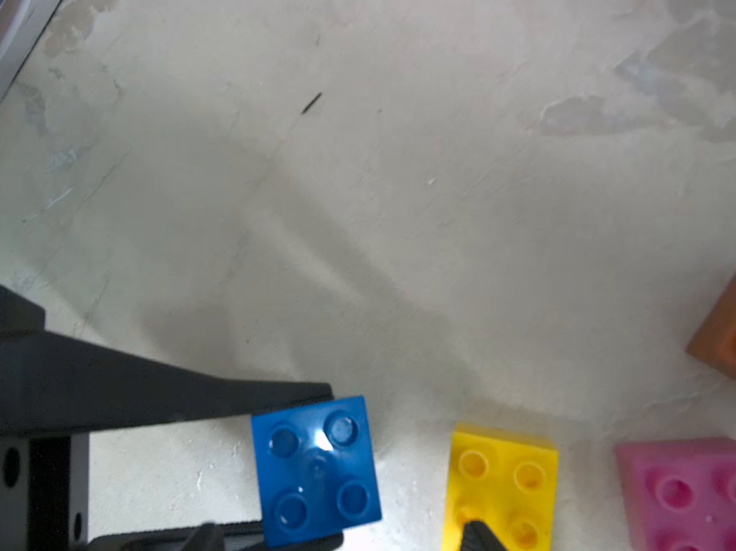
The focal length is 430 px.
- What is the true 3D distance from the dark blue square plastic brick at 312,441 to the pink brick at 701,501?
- approx 10.9 centimetres
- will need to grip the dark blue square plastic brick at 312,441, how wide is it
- Best guess: 3.1 centimetres.
